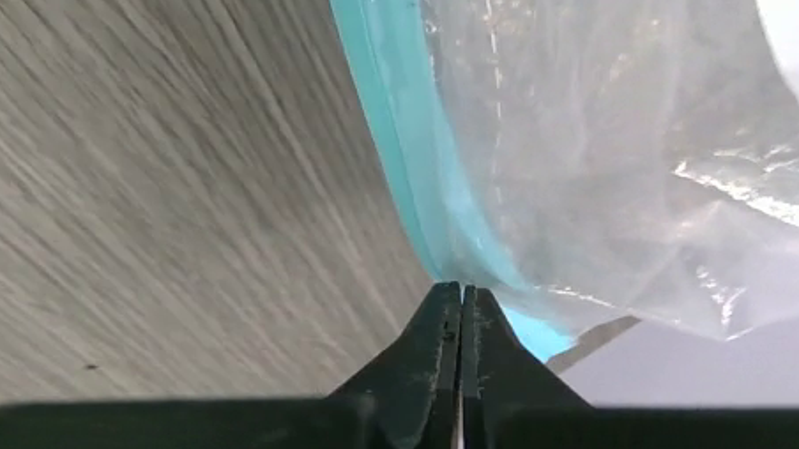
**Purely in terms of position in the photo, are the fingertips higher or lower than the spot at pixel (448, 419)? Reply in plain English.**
In the photo, the fingertips appear higher than the spot at pixel (448, 419).

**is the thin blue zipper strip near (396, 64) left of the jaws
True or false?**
True

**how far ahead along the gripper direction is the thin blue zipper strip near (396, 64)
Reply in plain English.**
Moving straight along its axis, the tool tip reaches the level of the thin blue zipper strip near (396, 64) after 1.6 inches.

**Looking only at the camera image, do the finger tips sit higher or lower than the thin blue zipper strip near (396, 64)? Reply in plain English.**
The finger tips are lower in the camera image.

